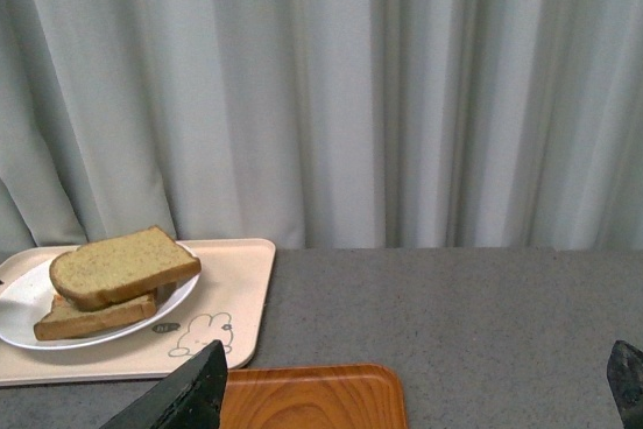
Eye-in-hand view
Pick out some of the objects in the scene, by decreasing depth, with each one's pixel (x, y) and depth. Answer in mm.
1. bread slice: [96, 275], 516 mm
2. bread slice: [63, 321], 492 mm

